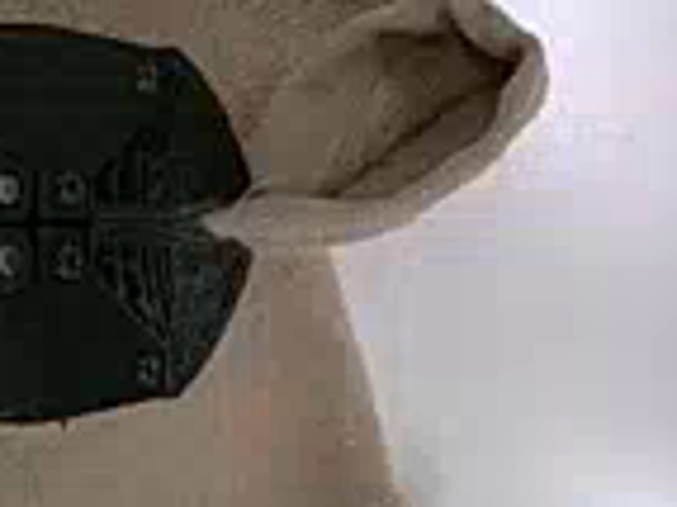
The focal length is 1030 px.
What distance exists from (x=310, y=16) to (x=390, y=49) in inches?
1.18

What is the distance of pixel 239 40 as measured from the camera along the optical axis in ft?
1.191

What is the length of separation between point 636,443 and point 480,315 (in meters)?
0.193

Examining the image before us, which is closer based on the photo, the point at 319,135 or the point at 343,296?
the point at 319,135

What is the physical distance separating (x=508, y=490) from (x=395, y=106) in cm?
28.8

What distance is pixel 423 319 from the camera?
488 mm

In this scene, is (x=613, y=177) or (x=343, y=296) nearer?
(x=343, y=296)

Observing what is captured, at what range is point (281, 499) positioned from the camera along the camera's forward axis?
1.567 feet

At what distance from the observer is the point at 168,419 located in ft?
1.414

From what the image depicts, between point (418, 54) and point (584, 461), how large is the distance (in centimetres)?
33.4

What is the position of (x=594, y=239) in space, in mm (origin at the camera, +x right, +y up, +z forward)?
(135, 7, 532)

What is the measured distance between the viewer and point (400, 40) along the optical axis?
1.187ft

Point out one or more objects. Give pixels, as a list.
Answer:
- open curl (532,82)

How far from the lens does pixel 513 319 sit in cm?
52.3

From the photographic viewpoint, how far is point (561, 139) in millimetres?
490

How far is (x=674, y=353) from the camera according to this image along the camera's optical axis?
2.021 ft

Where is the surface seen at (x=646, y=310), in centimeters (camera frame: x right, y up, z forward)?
(17.9, -3.4, 58.2)

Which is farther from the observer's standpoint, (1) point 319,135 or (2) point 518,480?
(2) point 518,480
